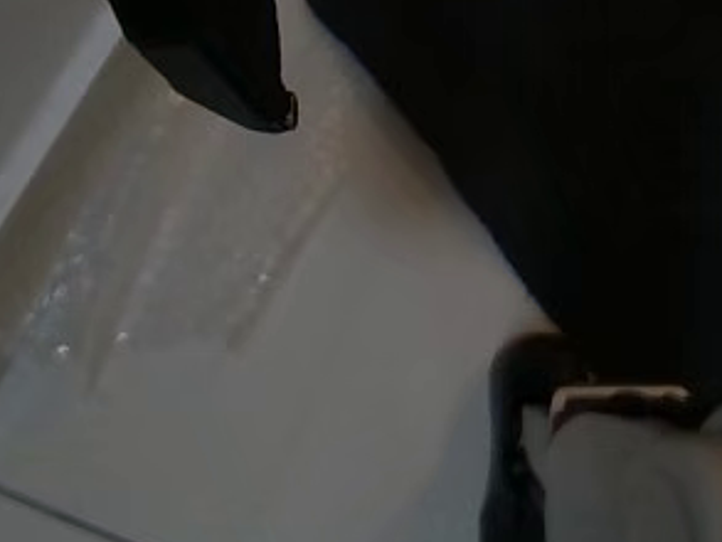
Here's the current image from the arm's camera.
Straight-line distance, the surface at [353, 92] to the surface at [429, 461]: 248 mm.
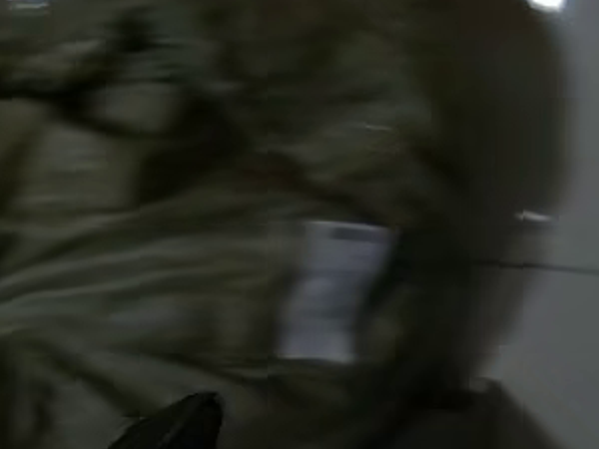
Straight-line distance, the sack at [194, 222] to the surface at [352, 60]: 186 mm.
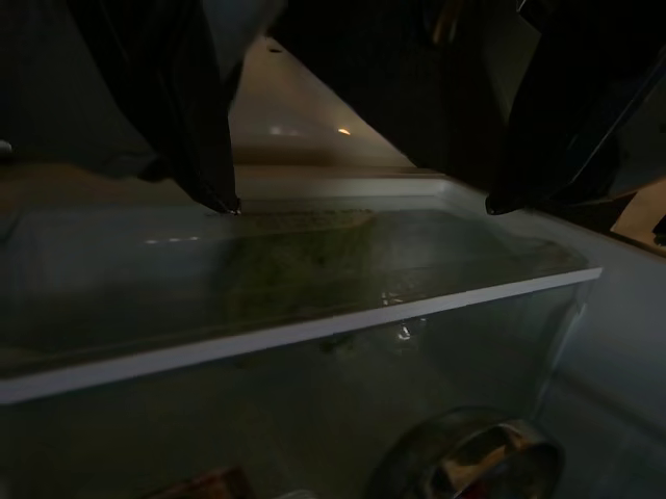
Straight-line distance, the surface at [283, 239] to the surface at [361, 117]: 302 mm.
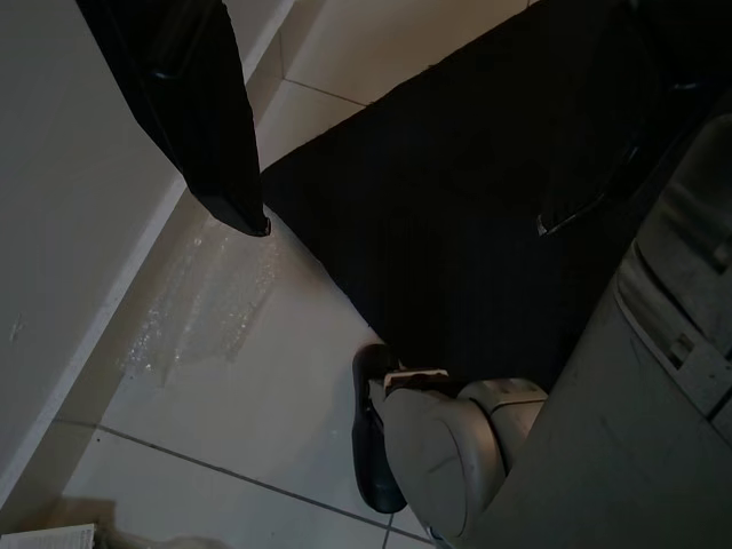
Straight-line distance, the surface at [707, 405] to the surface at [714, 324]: 18 mm.
